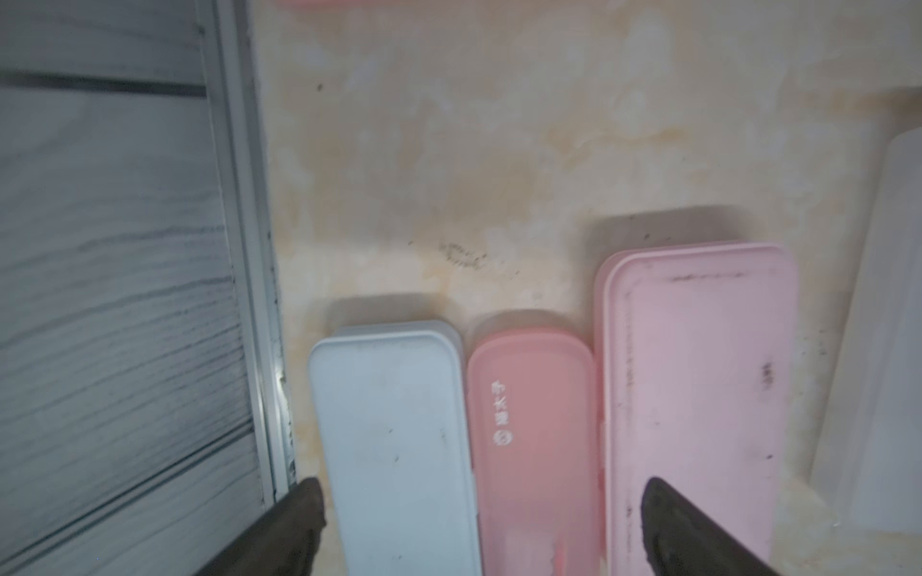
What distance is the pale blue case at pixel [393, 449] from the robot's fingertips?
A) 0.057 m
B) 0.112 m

B)

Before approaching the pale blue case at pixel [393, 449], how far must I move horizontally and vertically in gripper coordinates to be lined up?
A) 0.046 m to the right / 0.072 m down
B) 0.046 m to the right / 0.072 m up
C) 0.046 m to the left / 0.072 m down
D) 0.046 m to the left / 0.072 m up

C)

